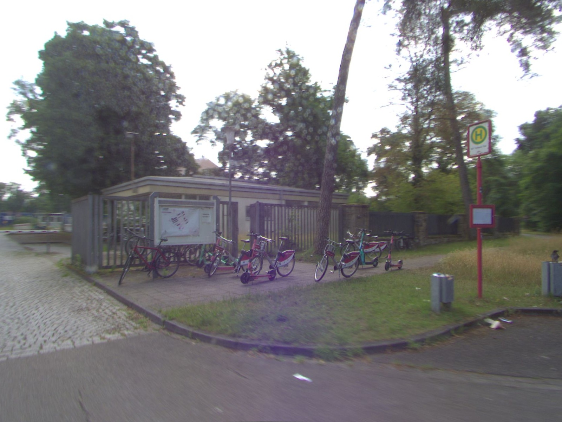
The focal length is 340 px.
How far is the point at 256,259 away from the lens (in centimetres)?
882

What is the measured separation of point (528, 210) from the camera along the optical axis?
204 feet

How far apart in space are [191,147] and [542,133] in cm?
5540

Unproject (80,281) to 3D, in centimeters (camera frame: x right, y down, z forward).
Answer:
(-535, 181, 894)

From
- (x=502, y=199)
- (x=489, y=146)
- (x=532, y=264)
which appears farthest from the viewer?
(x=502, y=199)

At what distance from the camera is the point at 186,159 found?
101 ft

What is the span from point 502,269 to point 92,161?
27432 millimetres

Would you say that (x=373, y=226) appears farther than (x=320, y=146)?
No

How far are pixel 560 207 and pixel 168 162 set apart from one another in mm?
54159

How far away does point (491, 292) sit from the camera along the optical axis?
762 centimetres

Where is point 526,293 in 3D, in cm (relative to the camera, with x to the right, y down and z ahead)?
(502, 163, 728)

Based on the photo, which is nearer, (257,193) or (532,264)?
(532,264)

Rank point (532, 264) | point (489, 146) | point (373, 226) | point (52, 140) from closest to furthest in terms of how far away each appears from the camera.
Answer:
point (489, 146) → point (532, 264) → point (373, 226) → point (52, 140)

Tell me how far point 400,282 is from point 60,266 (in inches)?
426

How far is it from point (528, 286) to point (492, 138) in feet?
12.7

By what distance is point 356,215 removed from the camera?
16691 millimetres

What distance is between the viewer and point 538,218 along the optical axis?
179 feet

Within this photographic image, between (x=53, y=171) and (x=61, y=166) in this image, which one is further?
(x=61, y=166)

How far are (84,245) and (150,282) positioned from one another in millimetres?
3472

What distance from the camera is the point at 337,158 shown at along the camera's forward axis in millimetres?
13020

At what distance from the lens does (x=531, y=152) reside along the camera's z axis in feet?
192

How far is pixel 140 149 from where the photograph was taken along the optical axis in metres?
30.5

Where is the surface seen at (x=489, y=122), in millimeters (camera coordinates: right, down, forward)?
(3886, -1586, 6678)
